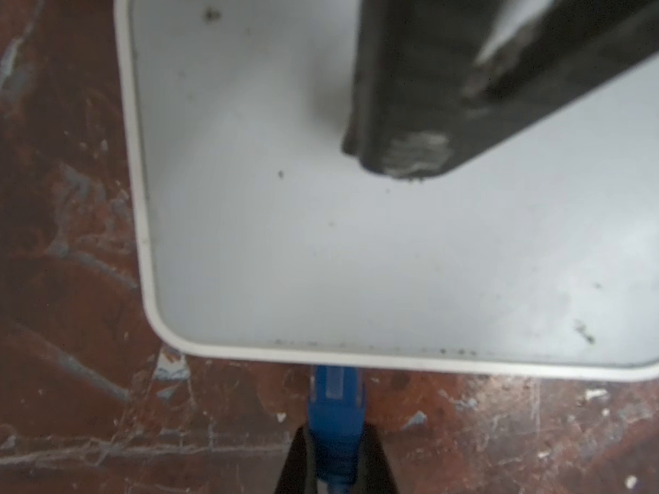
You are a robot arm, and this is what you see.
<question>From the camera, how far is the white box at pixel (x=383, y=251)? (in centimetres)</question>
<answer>6.8cm.</answer>
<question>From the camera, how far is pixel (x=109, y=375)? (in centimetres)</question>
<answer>10.6cm.</answer>
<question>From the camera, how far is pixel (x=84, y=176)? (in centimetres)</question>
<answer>9.5cm.</answer>
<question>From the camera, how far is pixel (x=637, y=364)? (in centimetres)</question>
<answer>6.8cm.</answer>
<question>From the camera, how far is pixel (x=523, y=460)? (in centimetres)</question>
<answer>9.5cm.</answer>
